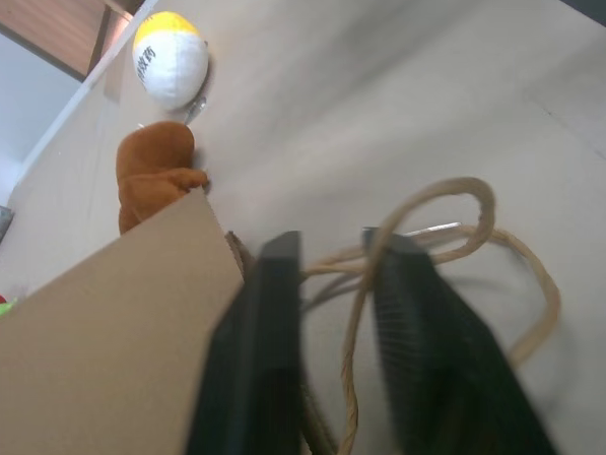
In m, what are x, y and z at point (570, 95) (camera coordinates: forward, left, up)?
(0.129, -0.087, 0.043)

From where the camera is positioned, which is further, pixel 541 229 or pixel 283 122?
pixel 283 122

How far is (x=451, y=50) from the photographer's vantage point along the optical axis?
0.17 metres

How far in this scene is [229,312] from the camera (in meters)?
0.07

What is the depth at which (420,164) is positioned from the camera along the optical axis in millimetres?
156

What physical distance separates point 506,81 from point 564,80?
1.9 centimetres

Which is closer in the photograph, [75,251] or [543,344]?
[543,344]

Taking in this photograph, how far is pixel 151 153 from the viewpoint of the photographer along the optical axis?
0.895 feet

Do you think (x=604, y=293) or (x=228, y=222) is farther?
(x=228, y=222)

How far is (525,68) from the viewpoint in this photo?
0.468 feet

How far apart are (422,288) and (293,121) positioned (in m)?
0.17

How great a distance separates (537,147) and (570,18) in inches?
2.00

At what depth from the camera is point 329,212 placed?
0.18 m

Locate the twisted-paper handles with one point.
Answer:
[486, 208]

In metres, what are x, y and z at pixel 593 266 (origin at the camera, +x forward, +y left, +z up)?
(0.107, -0.077, -0.010)

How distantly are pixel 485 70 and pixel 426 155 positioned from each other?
1.56 inches

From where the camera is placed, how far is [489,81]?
0.15 meters

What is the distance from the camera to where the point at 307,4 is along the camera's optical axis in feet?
0.86
